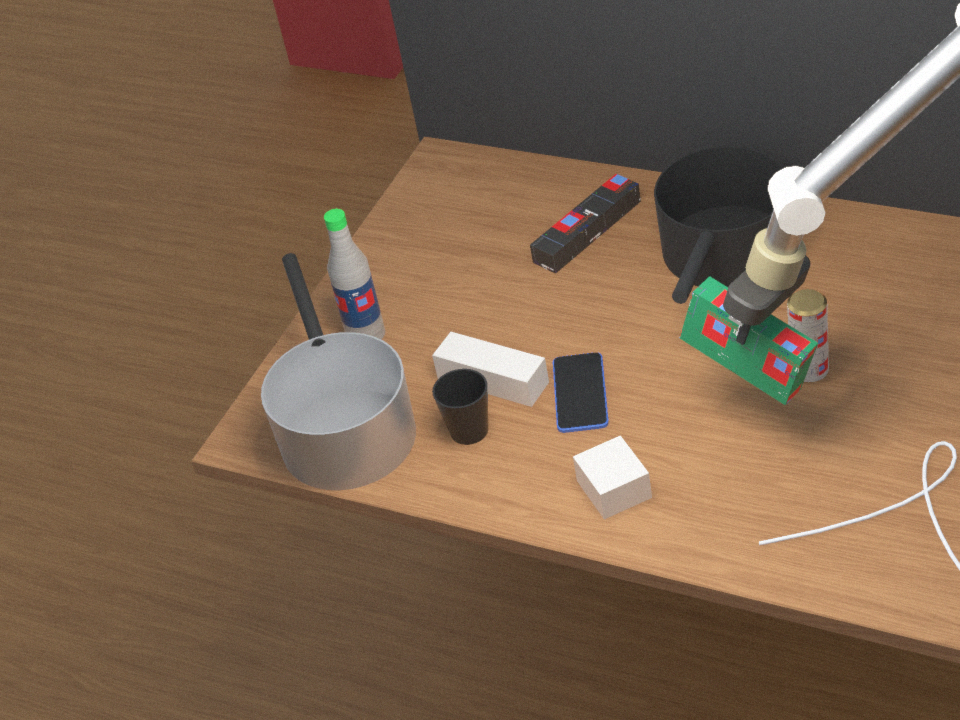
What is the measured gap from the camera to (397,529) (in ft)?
11.653

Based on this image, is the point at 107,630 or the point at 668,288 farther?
the point at 107,630

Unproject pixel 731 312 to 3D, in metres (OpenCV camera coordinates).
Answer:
(0.311, -0.059, 2.209)

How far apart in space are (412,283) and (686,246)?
436mm

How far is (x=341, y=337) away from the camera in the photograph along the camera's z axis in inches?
99.70

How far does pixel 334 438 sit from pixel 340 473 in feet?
0.232

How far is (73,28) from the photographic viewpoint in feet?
16.870

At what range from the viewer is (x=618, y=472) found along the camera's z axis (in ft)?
7.690

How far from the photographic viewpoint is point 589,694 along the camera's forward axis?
319.5 cm

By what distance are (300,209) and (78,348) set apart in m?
0.644

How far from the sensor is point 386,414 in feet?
7.913

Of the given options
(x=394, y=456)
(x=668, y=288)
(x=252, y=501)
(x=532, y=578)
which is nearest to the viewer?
(x=394, y=456)

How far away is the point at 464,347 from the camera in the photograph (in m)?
2.563

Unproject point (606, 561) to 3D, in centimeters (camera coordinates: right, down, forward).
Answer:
(16.3, 26.0, 230.3)

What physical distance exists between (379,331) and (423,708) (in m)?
0.877

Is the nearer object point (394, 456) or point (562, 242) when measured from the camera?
point (394, 456)

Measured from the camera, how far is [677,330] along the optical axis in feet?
8.516
